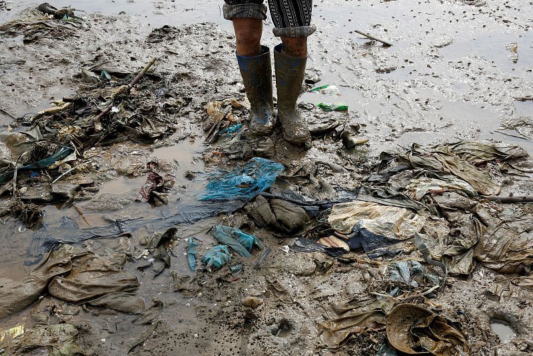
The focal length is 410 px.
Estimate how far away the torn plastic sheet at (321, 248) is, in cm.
260.5
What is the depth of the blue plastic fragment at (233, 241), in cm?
265.6
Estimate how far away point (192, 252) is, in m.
2.62
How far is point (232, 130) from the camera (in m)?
3.73
